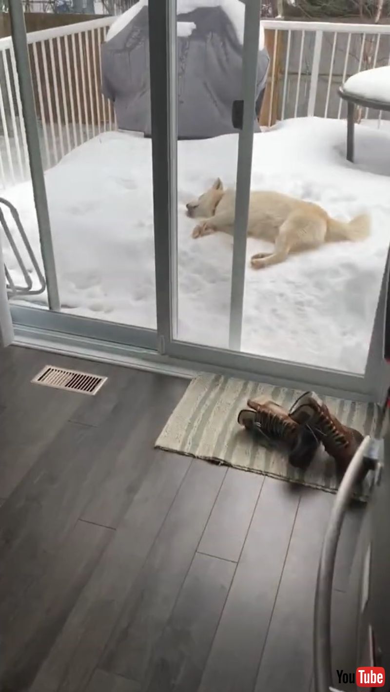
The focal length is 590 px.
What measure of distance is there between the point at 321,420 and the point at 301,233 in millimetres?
1270

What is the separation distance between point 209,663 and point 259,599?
0.66 ft

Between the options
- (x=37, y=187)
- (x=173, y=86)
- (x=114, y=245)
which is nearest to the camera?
(x=173, y=86)

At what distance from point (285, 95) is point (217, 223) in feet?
2.62

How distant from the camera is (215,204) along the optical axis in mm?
2143

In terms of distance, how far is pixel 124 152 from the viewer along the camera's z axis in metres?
2.32

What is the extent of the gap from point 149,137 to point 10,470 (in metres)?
1.18

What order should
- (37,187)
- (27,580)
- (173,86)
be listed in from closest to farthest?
1. (27,580)
2. (173,86)
3. (37,187)

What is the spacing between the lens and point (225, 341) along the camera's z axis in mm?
2271

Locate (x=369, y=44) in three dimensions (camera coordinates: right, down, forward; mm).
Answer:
(676, -1172, 2291)

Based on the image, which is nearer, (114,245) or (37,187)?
(37,187)

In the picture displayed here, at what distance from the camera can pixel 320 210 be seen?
2773 millimetres

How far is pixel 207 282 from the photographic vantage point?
7.61 ft

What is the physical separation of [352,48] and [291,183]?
0.70 m

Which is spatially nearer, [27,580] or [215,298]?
[27,580]

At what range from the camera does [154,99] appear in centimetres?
188

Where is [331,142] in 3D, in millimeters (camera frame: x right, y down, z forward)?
(639, -954, 2768)

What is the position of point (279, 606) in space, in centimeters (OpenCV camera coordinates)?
(20, 62, 141)

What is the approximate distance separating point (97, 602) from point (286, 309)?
151 cm

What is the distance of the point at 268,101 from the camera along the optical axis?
7.68 ft

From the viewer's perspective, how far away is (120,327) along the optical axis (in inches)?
93.0

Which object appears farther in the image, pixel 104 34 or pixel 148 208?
pixel 148 208

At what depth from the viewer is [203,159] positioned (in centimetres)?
204
